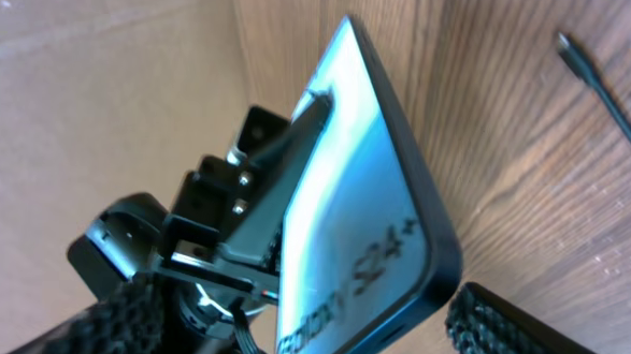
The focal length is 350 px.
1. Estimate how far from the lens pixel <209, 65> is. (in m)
0.479 m
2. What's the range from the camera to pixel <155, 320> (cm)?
9.0 cm
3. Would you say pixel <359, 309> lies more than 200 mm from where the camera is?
No
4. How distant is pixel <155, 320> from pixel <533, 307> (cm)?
34.6 cm
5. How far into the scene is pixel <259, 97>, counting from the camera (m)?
0.525 m
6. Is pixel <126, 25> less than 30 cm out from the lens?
No
